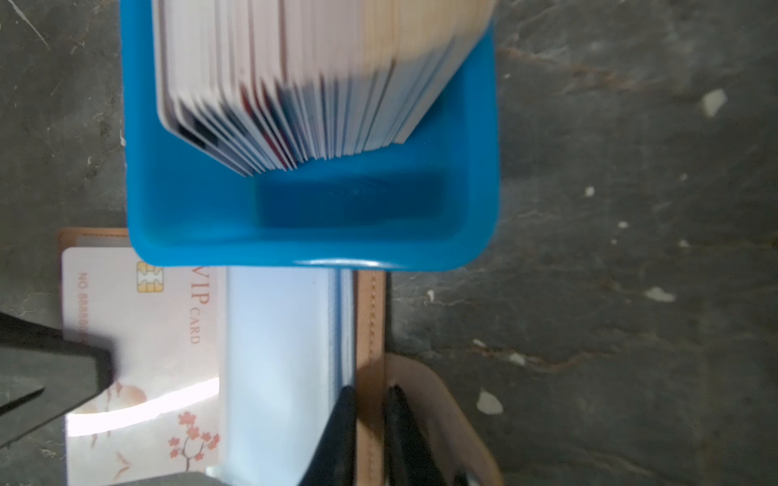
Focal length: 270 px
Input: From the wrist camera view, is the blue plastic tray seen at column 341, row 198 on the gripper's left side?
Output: Yes.
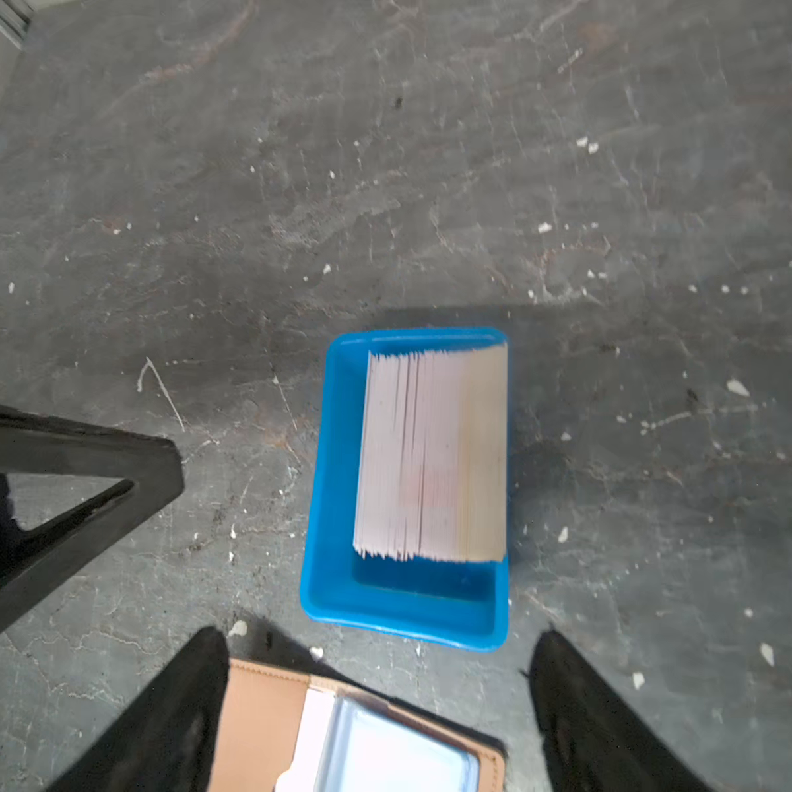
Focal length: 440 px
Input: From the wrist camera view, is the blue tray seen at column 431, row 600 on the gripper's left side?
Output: No.
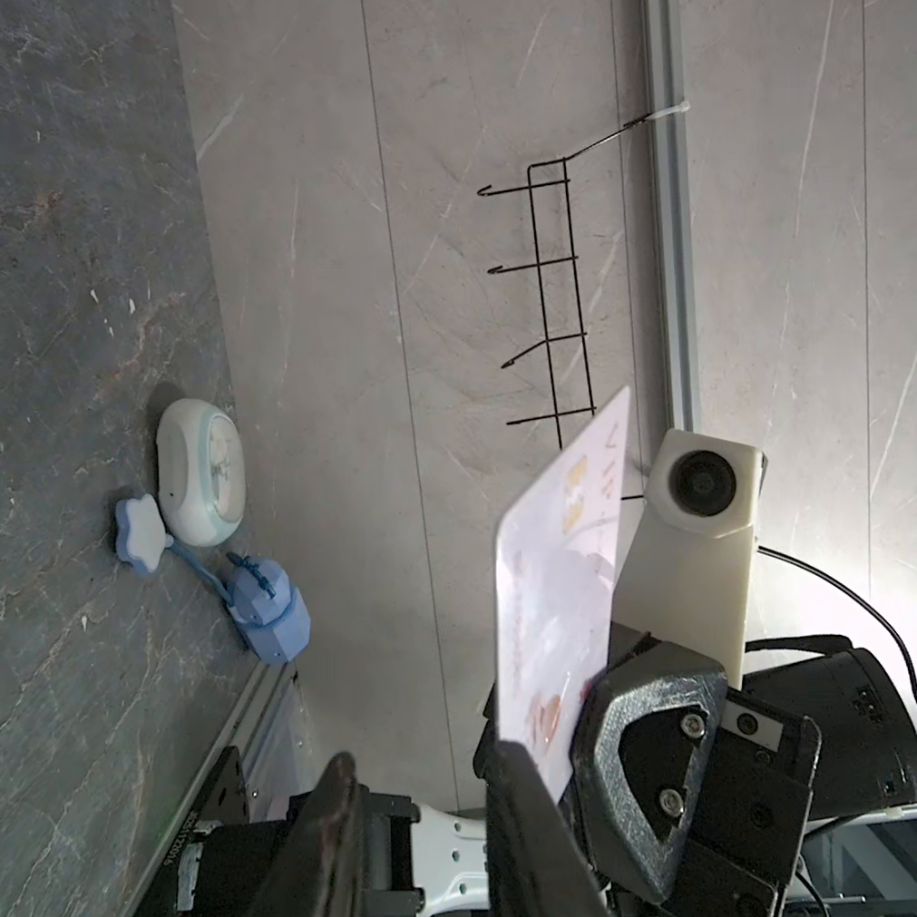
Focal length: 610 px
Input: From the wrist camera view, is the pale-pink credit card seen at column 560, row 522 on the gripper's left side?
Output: No.
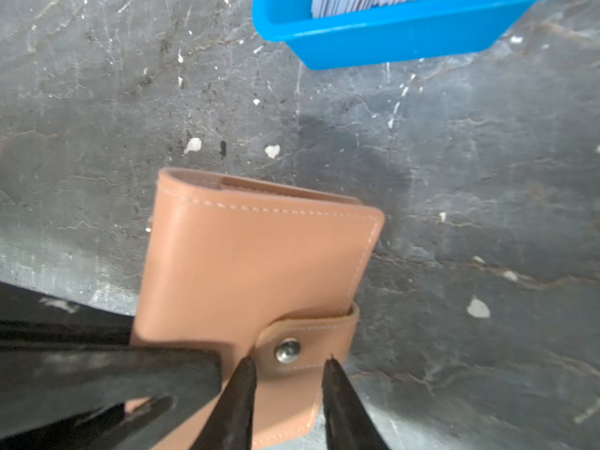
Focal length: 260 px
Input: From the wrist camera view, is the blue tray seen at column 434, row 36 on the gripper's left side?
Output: No.
